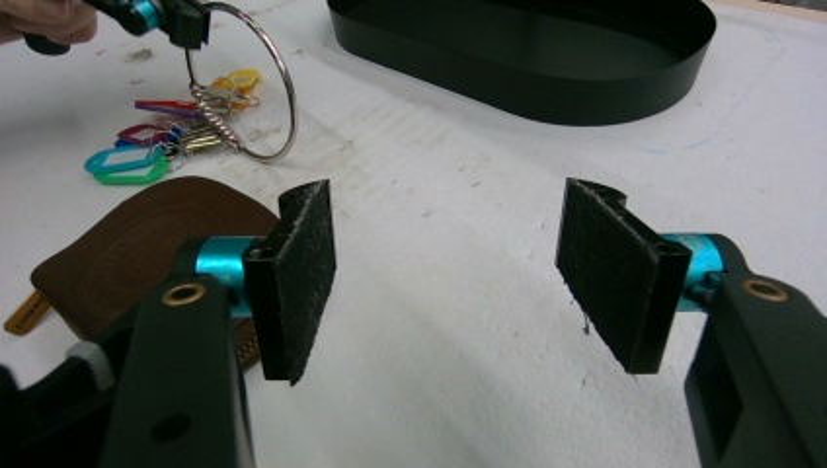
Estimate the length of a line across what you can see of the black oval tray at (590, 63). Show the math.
Real size ≈ 20.4 cm
Edges: (379, 62), (699, 62)
Size in pixels = 699 - 379 = 320 px
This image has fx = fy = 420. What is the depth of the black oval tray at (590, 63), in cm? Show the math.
Distance = focal length × real size / size in pixels = 420 × 20.4 / 320 = 26.8 cm
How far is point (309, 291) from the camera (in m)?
0.092
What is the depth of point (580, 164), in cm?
22.4
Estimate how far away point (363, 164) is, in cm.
24.5
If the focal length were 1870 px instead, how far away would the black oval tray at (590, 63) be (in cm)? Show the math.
Distance = focal length × real size / size in pixels = 1870 × 20.4 / 320 = 119.2 cm
